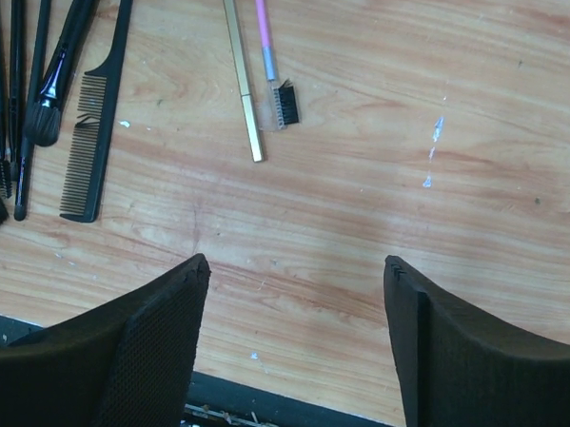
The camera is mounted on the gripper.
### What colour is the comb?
Black

### how far away is the comb at (x=92, y=130) from the camera in this shot
(in centimeters) Format: JSON
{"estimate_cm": 26.3}

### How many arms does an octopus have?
An octopus has eight arms.

### Distance of the spot at pixel (x=423, y=82) from the lens (centimeters)? Format: JSON
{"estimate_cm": 23.8}

### What's the length of the vector from the spot at (x=243, y=83) to the comb at (x=92, y=130) (centimeters)? Format: JSON
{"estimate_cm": 10.0}

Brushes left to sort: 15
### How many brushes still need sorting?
15 brushes

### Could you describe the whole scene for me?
The view looks down at a wooden surface with grooming or makeup tools gathered toward the upper left. Two dark gripper fingers reach in from the bottom, and most of the surface between and to the right of them is bare apart from a few pale marks.

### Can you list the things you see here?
There is a comb, several dark brushes, a gold stick, a thin tool with a small bristled head, and two dark gripper fingers on a wooden surface.

